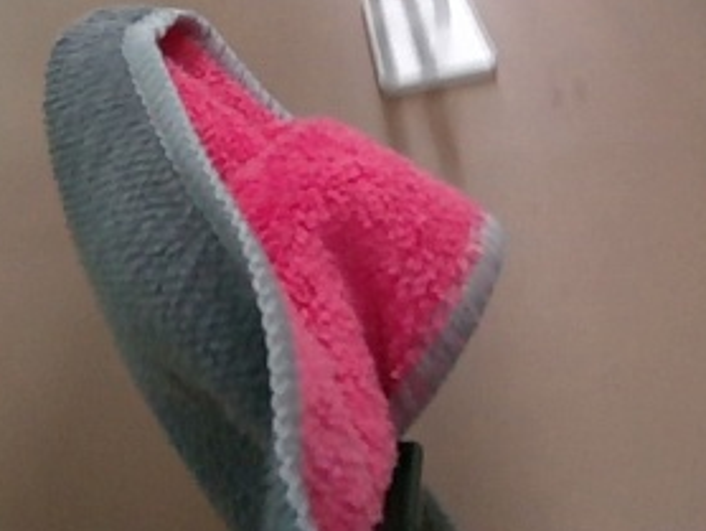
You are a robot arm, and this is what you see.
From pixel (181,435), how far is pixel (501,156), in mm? Approximately 601 millimeters.
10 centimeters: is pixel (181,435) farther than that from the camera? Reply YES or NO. YES
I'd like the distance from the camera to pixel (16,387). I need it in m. Depth: 0.638 meters.
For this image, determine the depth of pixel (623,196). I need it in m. The depth is 0.675 meters.
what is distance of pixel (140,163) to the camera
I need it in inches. The camera is 6.0 inches from pixel (140,163).
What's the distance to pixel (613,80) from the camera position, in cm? It's roughly 80.4 centimeters from the lens.
